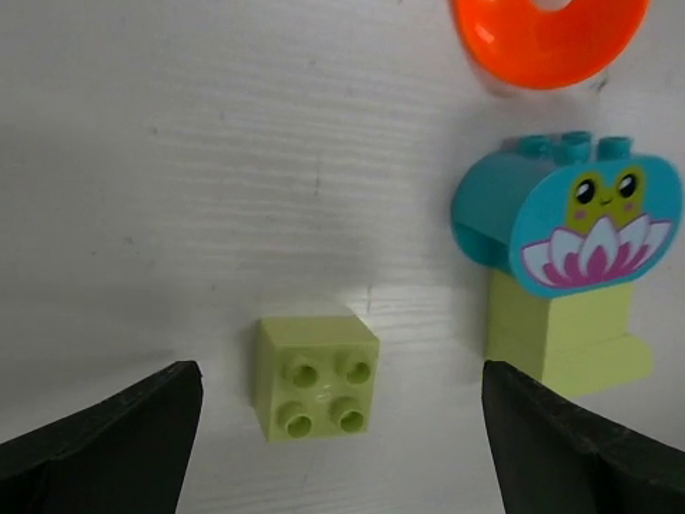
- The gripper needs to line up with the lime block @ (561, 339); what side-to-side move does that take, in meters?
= right by 0.068
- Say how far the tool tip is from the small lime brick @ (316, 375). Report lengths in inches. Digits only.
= 0.3
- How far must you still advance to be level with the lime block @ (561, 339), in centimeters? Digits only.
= 1.8
